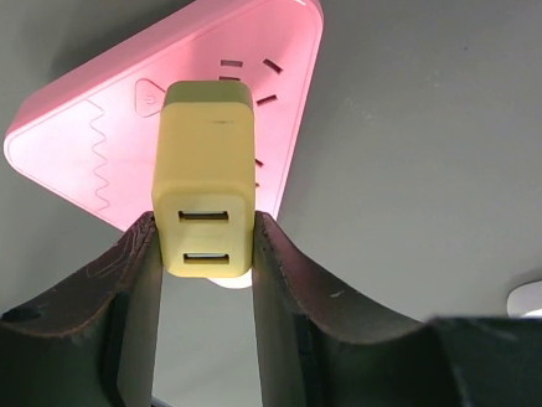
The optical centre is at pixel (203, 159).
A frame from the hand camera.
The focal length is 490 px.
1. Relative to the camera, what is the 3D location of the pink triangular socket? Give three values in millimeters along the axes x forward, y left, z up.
(183, 46, 9)
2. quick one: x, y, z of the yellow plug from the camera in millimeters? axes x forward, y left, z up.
(123, 0, -4)
